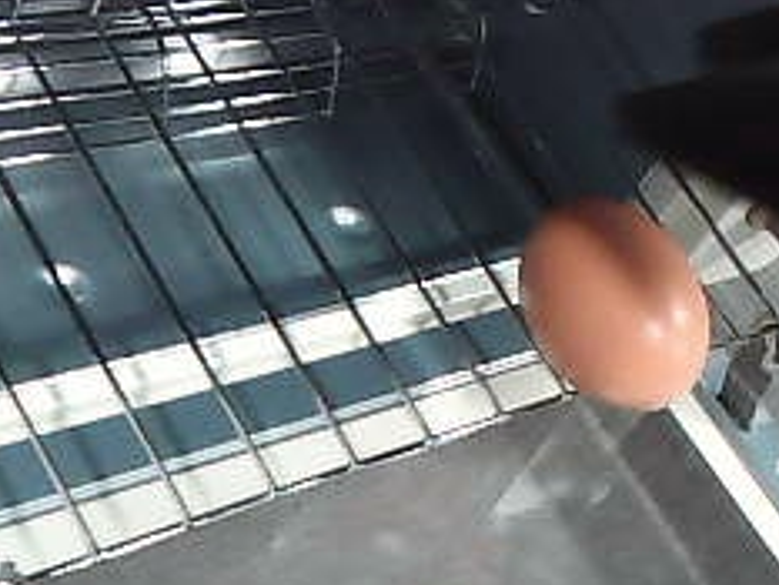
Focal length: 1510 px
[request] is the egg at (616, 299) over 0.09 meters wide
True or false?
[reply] False.
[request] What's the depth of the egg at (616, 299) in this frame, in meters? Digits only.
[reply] 0.39
